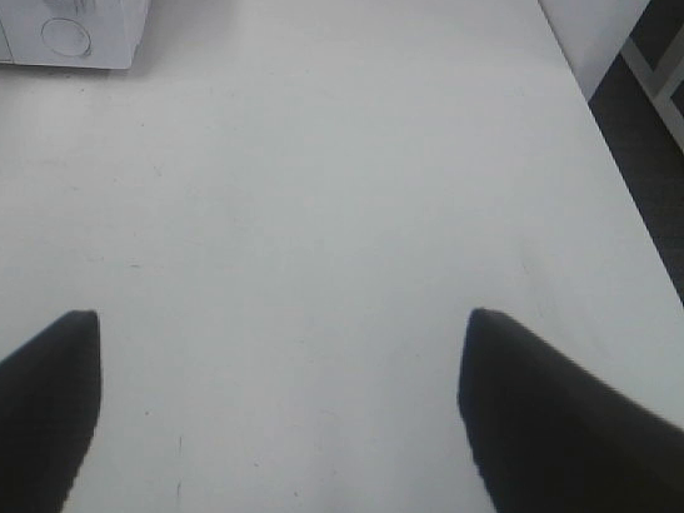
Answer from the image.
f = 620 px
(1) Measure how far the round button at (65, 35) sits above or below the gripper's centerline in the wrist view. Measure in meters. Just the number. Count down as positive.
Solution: -0.013
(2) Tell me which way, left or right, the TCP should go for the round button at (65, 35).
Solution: left
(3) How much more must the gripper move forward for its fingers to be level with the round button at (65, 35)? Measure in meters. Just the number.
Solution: 0.395
